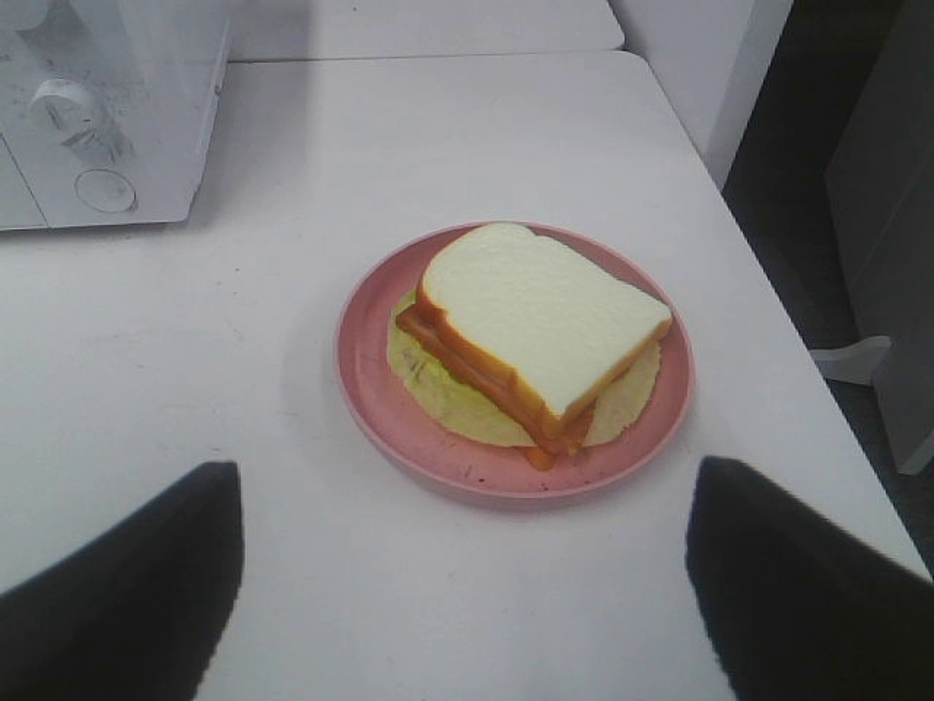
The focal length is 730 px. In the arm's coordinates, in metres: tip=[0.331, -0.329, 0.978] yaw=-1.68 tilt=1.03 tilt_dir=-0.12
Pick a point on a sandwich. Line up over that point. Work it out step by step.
Sandwich: pixel (533, 336)
Going straight down, the gripper lands: below the picture
Offset right in the picture ≈ 0.047 m
Offset up in the picture ≈ 0.190 m
Picture right, in the arm's axes = (cos(yaw), sin(yaw)) = (cos(-1.68), sin(-1.68)) = (-0.109, -0.994)
Picture up, in the arm's axes = (-sin(yaw), cos(yaw)) = (0.994, -0.109)
Move = offset right × picture right + offset up × picture up = 0.047 × (-0.109, -0.994) + 0.190 × (0.994, -0.109) = (0.184, -0.067) m
New position = tip + move = (0.331, -0.329) + (0.184, -0.067) = (0.515, -0.396) m
Distance to move = √(0.184² + (-0.067)²) = 0.196 m
Lined up before the move (within 0.02 m)? 0.196 ≥ 0.02, so no
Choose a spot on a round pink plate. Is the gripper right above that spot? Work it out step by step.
Round pink plate: pixel (364, 374)
Going straight down, the gripper lands: below the picture
Offset right in the picture ≈ -0.049 m
Offset up in the picture ≈ 0.193 m
Picture right, in the arm's axes = (cos(yaw), sin(yaw)) = (cos(-1.68), sin(-1.68)) = (-0.109, -0.994)
Picture up, in the arm's axes = (-sin(yaw), cos(yaw)) = (0.994, -0.109)
Move = offset right × picture right + offset up × picture up = -0.049 × (-0.109, -0.994) + 0.193 × (0.994, -0.109) = (0.197, 0.028) m
New position = tip + move = (0.331, -0.329) + (0.197, 0.028) = (0.528, -0.301) m
Distance to move = √(0.197² + 0.028²) = 0.199 m
Lined up (within 0.02 m)? 0.199 ≥ 0.02, so no
